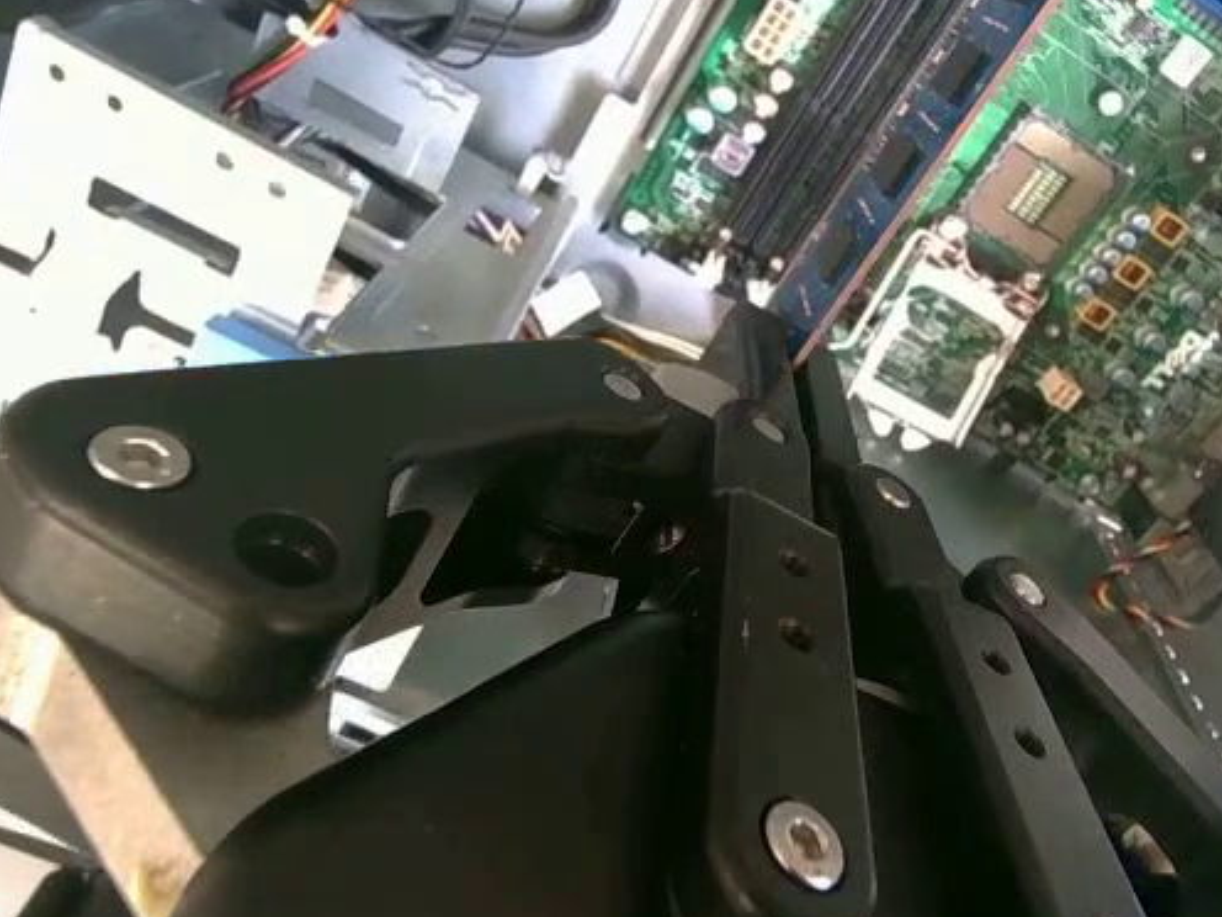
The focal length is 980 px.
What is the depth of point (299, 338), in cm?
19.8
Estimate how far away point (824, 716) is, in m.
0.074
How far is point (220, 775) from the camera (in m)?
0.063
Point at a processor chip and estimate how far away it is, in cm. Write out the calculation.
Pixel: (1038, 195)
Edges: (1003, 242), (1077, 143)
Size in pixels = sqrt((1077 - 1003)^2 + (242 - 143)^2) = 124 px
Physical size ≈ 4.0 cm
Depth = focal length * physical size / size in pixels = 980 * 4.0 / 124 = 31.6 cm
